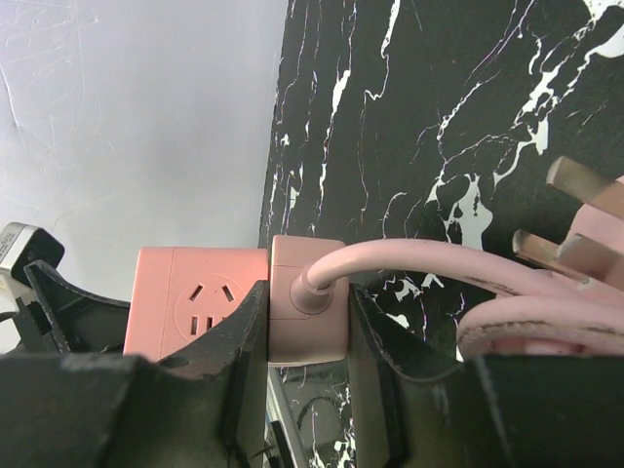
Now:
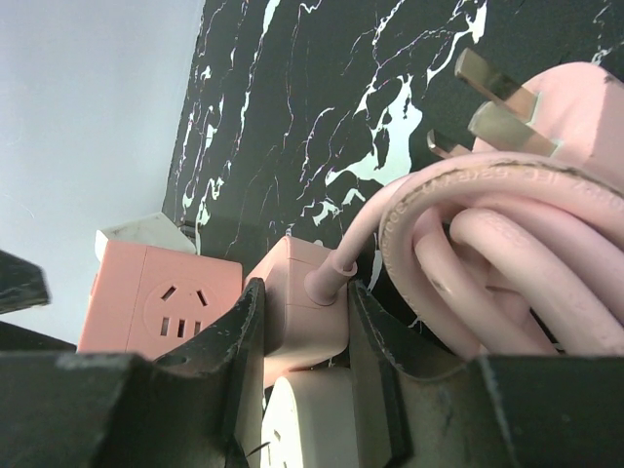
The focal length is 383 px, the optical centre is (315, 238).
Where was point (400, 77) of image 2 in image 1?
[467, 175]
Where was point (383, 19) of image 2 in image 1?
[445, 117]
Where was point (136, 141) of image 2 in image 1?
[230, 196]
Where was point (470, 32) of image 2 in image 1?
[533, 143]
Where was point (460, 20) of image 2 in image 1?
[522, 130]
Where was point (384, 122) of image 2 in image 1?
[456, 215]
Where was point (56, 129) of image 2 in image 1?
[165, 196]
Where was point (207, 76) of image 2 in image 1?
[286, 143]
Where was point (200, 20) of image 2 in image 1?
[275, 92]
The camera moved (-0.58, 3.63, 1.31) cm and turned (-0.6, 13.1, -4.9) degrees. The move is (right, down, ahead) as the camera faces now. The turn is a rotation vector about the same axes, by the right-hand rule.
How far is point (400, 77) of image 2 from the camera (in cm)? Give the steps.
In image 1: (467, 175)
Lens distortion: small
Without the rotation = (467, 175) rotated by (0.6, -13.1, 4.9) degrees = (377, 184)
Disparity in y = 184 - 77 = 107 px
Pixels from centre = 184 - 238 = -54 px
Depth = (focal length * move down - pixels from centre * move ahead) / disparity = (383 * 3.63 - (-54) * 1.31) / 107 = (1390.29 - (-70.74)) / 107 = 1461.03 / 107 = 13.7 cm
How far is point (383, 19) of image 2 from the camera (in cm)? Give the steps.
In image 1: (445, 117)
Lens distortion: small
Without the rotation = (445, 117) rotated by (0.6, -13.1, 4.9) degrees = (363, 126)
Disparity in y = 126 - 19 = 107 px
Pixels from centre = 126 - 238 = -112 px
Depth = (focal length * move down - pixels from centre * move ahead) / disparity = (383 * 3.63 - (-112) * 1.31) / 107 = (1390.29 - (-146.72)) / 107 = 1537.01 / 107 = 14.4 cm
